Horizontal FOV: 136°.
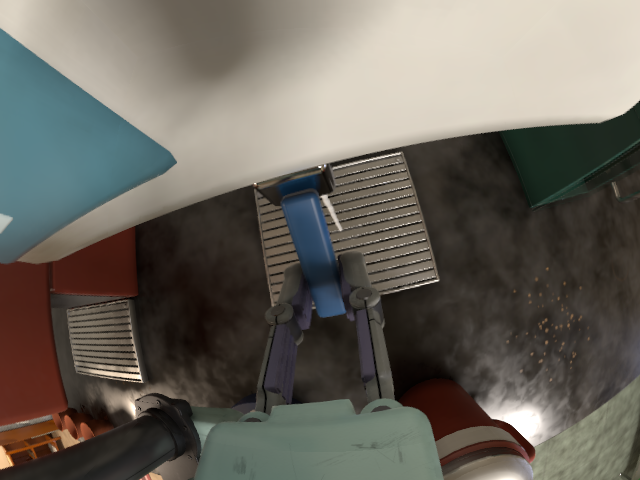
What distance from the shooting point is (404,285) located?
36.5 centimetres

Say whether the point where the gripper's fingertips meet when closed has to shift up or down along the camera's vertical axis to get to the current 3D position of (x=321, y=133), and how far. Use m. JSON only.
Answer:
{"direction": "up", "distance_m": 0.047}

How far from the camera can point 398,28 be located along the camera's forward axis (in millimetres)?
31

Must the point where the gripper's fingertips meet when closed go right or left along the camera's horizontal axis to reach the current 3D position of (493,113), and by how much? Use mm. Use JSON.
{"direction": "right", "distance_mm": 43}

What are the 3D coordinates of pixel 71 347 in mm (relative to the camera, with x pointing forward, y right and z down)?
(450, -648, 280)

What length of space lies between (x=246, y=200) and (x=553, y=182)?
0.48 m

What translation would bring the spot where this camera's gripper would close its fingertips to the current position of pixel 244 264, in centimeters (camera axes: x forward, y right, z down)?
(28.9, -12.3, 1.6)

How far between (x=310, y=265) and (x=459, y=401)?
10.58 inches

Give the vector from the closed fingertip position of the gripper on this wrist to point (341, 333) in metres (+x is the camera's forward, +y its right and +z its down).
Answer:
(0.245, 0.028, 0.112)

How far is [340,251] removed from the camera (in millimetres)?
390

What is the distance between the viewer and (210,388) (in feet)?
1.28

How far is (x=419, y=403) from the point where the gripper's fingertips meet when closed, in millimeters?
261

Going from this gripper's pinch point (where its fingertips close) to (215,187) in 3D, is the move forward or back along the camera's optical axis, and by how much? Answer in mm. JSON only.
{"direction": "back", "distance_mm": 54}

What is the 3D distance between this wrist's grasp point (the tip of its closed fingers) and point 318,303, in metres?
0.009

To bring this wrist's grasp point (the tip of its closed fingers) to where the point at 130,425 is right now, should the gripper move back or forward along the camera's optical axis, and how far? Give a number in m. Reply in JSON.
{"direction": "forward", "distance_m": 0.034}

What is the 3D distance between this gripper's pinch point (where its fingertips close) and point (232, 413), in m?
0.20

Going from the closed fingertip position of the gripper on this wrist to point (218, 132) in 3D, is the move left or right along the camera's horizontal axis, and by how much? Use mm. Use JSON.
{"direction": "left", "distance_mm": 23}

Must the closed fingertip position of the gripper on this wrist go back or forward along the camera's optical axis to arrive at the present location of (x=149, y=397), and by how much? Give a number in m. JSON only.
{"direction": "forward", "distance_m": 0.079}

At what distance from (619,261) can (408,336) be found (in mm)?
471

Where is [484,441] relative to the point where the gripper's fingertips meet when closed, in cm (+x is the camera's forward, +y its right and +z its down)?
(2.2, 13.3, 14.4)
